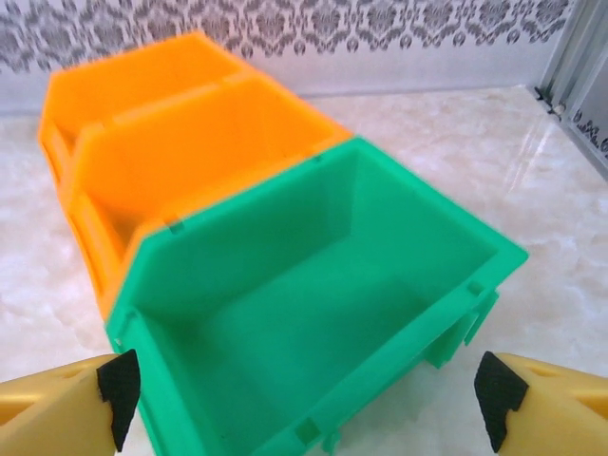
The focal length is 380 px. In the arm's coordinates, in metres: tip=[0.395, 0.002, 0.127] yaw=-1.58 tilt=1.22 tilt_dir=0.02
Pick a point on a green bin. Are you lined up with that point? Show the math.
Green bin: pixel (313, 285)
Where the gripper would land if lowered vertically: (314, 428)
Error right in the picture ≈ -0.001 m
Error up in the picture ≈ 0.111 m
Picture right, in the arm's axes = (cos(yaw), sin(yaw)) = (cos(-1.58), sin(-1.58)) = (-0.009, -1.000)
Picture up, in the arm's axes = (-sin(yaw), cos(yaw)) = (1.000, -0.009)
Move = error right × picture right + error up × picture up = -0.001 × (-0.009, -1.000) + 0.111 × (1.000, -0.009) = (0.111, 0.000) m
Goal = tip + move = (0.395, 0.002) + (0.111, 0.000) = (0.506, 0.002) m
Length of the move = √(0.111² + 0.000²) = 0.111 m
Lined up (within 0.02 m)? 0.111 ≥ 0.02, so no
